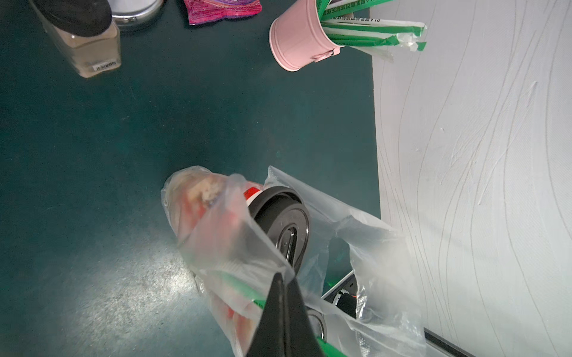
Gripper needs to face the black lid seen at [82, 17]. What's the shift across and up/down?
(1) 5.6 in to the left and 4.6 in up (2) 5.6 in to the right and 4.6 in up (3) 5.6 in to the right and 4.6 in down (4) 5.6 in to the left and 4.6 in down

(1)

Along the approach axis only, how far from the fingertips to the black lid seen at [82, 17]?
(1) 8.6 in (2) 4.4 in

(2)

